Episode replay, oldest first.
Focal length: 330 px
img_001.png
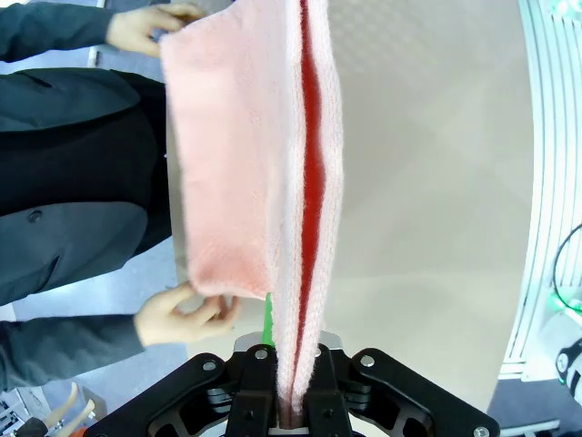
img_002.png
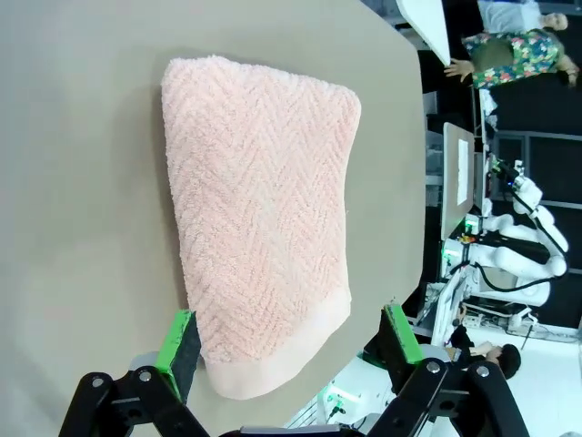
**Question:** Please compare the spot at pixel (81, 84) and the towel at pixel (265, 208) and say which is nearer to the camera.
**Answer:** the spot at pixel (81, 84)

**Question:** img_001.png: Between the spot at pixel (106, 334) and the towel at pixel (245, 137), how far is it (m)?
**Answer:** about 0.340 meters

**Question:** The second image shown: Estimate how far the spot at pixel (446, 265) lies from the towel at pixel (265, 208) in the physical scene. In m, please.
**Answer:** about 1.709 meters

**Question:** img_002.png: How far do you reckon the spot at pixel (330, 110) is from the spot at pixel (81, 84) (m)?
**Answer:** about 0.204 meters

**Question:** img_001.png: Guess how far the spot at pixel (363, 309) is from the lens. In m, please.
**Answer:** about 0.501 meters

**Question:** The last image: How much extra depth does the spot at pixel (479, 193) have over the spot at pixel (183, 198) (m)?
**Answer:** about 2.998 meters

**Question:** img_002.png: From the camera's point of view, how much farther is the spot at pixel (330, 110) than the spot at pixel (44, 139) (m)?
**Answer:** about 0.127 meters

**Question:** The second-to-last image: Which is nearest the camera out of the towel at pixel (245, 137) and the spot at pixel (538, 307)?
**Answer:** the towel at pixel (245, 137)

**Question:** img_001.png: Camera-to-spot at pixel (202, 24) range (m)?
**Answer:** about 0.414 meters

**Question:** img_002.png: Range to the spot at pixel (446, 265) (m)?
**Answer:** about 1.679 meters

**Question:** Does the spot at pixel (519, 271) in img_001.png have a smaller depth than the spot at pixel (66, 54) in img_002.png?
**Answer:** no

